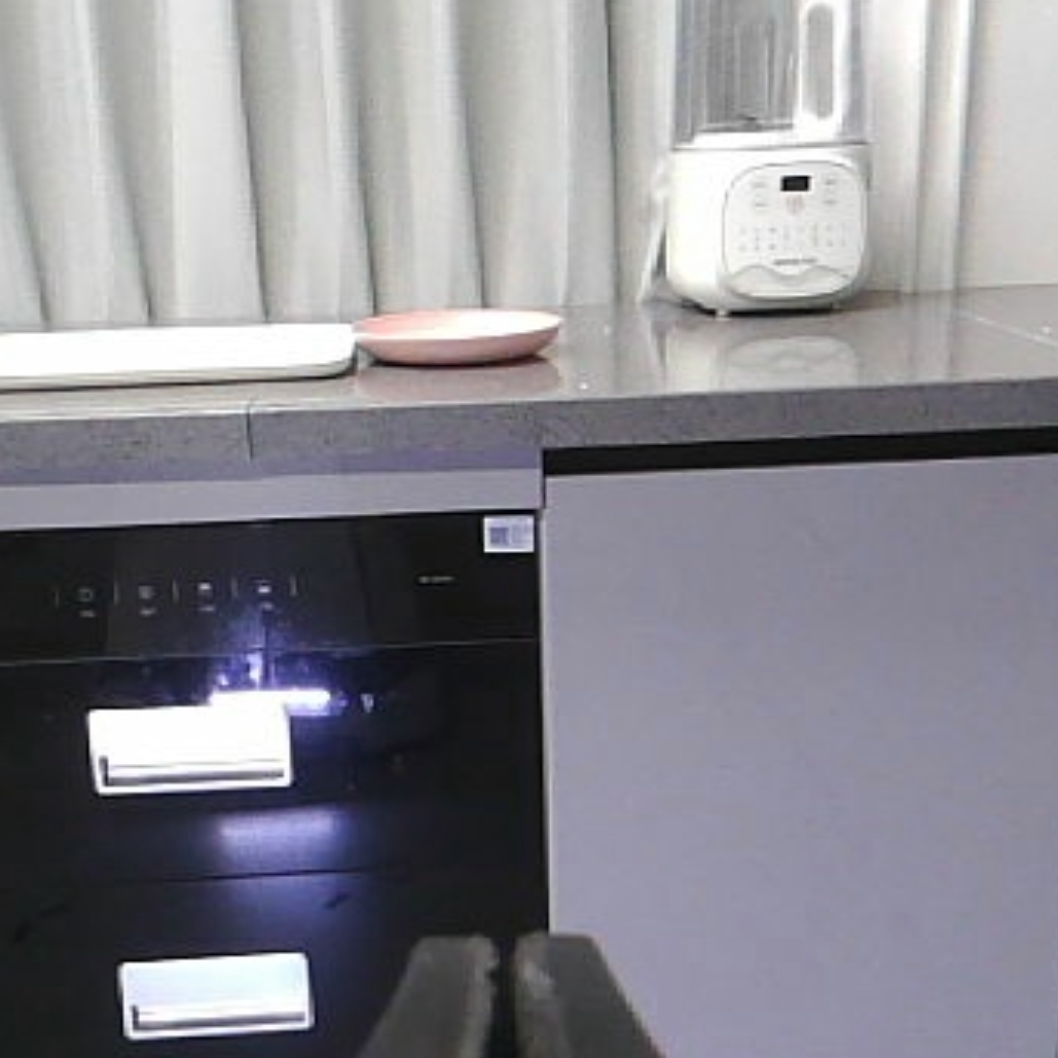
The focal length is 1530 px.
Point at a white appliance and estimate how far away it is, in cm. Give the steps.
Location: (766, 168)
Endpoints: (677, 143), (865, 143)
Size in the image = 865 - 677 = 188 px
Actual size ~ 19.4 cm
Distance from the camera = focal length * actual size / size in the image = 1530 * 19.4 / 188 = 157.9 cm
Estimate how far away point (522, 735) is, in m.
1.294
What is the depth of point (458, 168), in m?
1.722
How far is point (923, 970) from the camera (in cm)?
138.5
